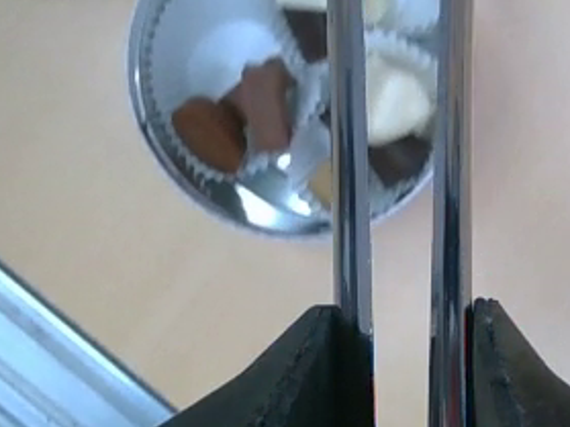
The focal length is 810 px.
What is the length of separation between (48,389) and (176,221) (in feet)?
0.376

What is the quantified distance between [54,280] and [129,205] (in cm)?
5.7

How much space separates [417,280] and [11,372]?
0.707 ft

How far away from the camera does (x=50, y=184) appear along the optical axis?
0.417 meters

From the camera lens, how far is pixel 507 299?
1.202ft

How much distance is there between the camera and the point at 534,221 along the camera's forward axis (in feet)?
1.170

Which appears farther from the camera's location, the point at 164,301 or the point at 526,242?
the point at 164,301

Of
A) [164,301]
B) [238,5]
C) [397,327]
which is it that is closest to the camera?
[238,5]

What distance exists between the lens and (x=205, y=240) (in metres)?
0.401

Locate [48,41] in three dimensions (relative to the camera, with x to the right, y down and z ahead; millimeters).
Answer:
(-109, -80, 404)

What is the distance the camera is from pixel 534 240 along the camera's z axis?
1.175 ft

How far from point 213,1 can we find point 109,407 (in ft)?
0.696

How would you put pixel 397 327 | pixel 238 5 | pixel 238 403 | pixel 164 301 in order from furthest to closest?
pixel 164 301 → pixel 397 327 → pixel 238 5 → pixel 238 403

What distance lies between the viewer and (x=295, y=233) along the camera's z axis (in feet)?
1.136

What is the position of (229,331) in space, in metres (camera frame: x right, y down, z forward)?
(-0.026, 0.058, 0.407)

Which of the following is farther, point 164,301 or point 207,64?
point 164,301

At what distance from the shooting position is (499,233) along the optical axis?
1.187 feet

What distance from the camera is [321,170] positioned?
34.8 centimetres

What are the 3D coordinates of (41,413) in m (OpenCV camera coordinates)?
(-0.122, 0.103, 0.441)

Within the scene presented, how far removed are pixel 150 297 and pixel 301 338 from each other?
0.986ft

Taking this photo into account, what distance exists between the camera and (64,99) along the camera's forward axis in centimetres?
40.7

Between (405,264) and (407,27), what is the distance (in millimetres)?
113

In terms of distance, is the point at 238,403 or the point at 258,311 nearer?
the point at 238,403
